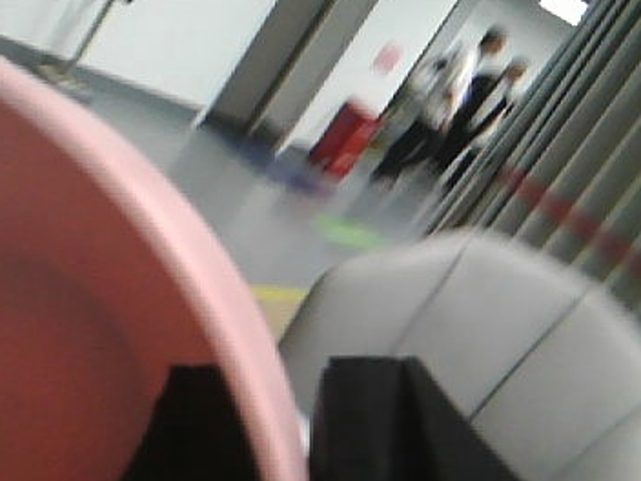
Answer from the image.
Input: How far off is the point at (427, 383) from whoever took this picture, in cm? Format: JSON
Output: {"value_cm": 10.8}
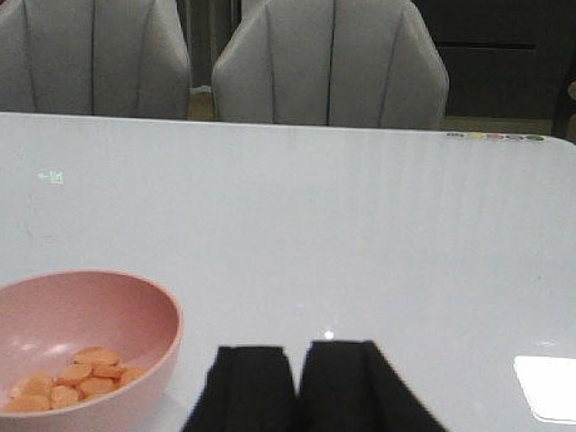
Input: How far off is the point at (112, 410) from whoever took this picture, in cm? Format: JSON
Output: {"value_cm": 30.3}
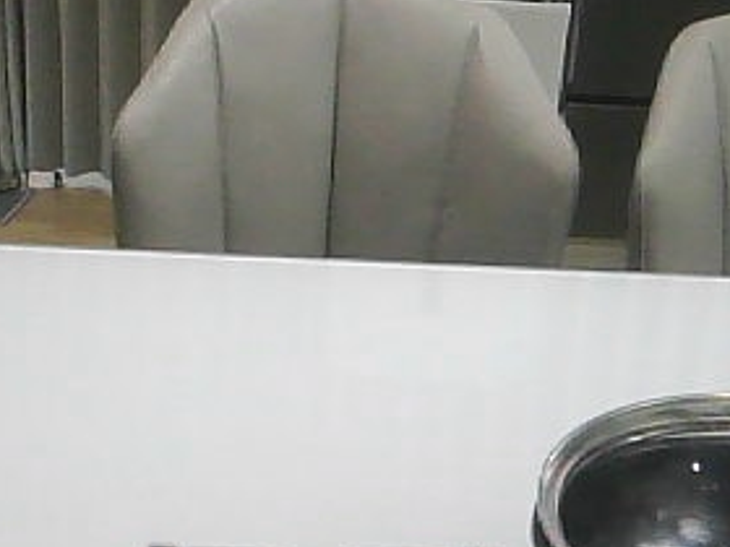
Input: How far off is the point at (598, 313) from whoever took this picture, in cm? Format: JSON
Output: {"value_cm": 84.6}
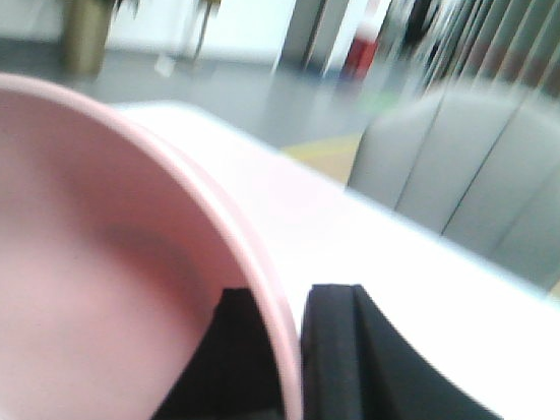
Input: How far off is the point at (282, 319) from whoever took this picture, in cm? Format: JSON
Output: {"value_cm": 9.1}
